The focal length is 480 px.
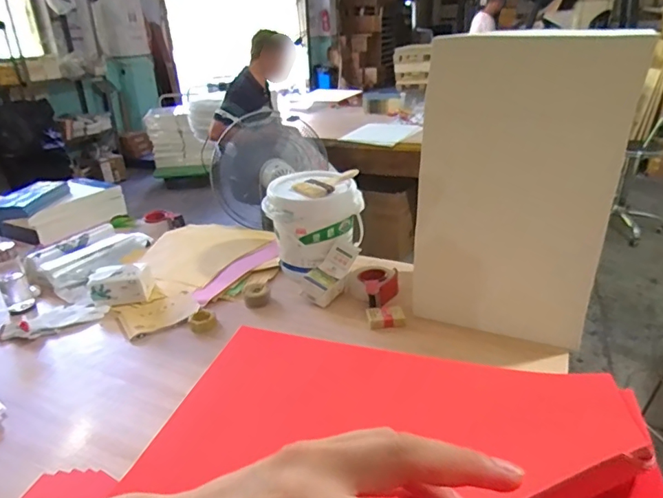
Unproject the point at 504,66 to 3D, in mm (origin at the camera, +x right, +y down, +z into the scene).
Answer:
(333, -352, 921)

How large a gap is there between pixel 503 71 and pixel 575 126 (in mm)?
175

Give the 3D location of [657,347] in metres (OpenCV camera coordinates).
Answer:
(1.434, 0.434, 2.099)

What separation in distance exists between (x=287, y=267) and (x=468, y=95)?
71.2 centimetres

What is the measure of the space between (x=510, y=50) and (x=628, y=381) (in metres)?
1.72

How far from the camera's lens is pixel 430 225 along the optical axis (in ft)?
3.46

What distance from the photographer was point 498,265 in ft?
3.40

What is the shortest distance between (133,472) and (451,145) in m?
0.86

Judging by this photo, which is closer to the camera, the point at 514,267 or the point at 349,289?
the point at 514,267

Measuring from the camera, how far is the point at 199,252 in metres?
1.51

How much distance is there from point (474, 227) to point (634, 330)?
1847mm

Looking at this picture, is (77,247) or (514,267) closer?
(514,267)

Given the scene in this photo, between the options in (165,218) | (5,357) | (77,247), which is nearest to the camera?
(5,357)

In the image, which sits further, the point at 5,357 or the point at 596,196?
the point at 5,357

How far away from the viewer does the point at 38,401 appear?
100.4 cm

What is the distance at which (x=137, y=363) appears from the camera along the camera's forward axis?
106.9 centimetres

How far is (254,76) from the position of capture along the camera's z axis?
2.46m

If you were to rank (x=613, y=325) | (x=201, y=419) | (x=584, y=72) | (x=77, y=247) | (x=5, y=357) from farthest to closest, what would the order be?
(x=613, y=325) > (x=77, y=247) > (x=5, y=357) > (x=584, y=72) > (x=201, y=419)

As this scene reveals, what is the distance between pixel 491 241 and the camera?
102.9cm

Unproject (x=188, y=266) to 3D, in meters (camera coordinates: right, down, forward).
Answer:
(-0.437, 0.053, 1.455)

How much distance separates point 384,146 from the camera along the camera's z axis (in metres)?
2.75

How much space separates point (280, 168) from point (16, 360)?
36.16 inches

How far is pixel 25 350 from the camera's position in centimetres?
112.7
